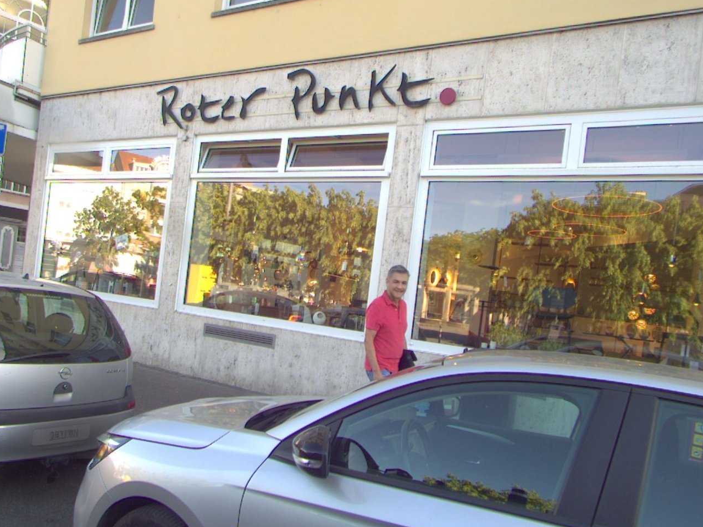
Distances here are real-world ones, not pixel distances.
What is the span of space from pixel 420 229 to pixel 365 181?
3.10ft

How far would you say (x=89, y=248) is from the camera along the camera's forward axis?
32.2 ft

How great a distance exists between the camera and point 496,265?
11786 mm

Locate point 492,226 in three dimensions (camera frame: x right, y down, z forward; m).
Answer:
(2.88, -0.71, 11.57)

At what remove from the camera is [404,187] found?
21.8ft

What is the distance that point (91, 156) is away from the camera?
1080 cm

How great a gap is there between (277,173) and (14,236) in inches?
894

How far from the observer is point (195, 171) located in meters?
8.18

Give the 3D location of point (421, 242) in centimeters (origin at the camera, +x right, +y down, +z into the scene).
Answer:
(81, -23, 651)

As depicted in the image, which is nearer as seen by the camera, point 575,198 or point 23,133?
point 575,198

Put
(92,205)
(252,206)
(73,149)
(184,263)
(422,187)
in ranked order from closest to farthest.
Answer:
(422,187)
(184,263)
(73,149)
(92,205)
(252,206)

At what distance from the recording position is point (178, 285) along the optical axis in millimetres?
8077

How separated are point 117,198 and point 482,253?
7753 millimetres

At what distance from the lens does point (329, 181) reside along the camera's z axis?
280 inches

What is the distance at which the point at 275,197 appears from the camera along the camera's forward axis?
15.2 m

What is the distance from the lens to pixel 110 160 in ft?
29.6

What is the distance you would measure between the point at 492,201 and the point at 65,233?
8.58 meters

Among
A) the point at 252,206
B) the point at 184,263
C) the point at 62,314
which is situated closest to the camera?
the point at 62,314

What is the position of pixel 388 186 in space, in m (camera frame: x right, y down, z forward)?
(0.43, -0.89, 6.76)

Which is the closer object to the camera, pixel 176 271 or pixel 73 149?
pixel 176 271

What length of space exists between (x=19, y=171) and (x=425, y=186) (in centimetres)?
1173

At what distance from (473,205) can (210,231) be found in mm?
5859
